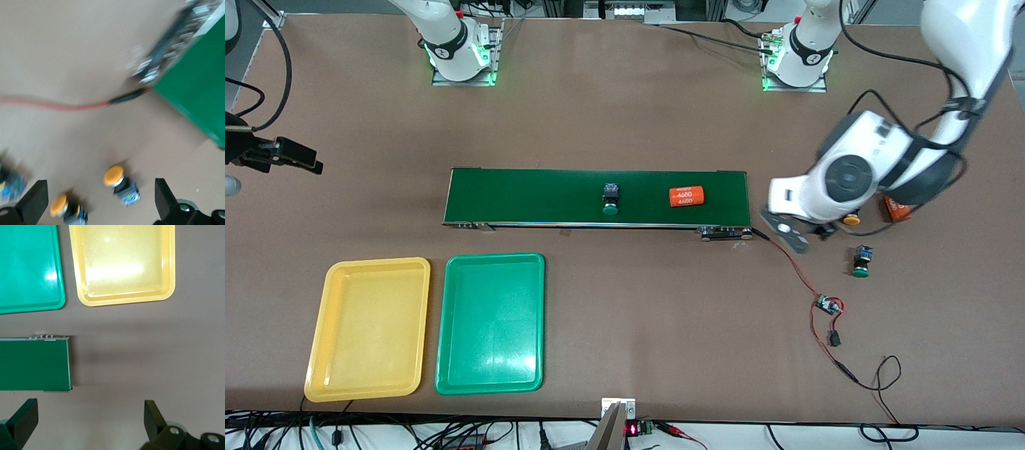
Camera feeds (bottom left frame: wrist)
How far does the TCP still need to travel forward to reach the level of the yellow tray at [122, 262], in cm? around 36.3 cm
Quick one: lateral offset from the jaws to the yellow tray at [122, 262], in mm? 63 mm right
